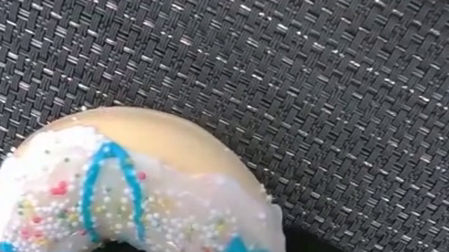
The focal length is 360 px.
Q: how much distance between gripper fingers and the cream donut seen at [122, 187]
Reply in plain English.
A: 3.9 cm from the fingertips.
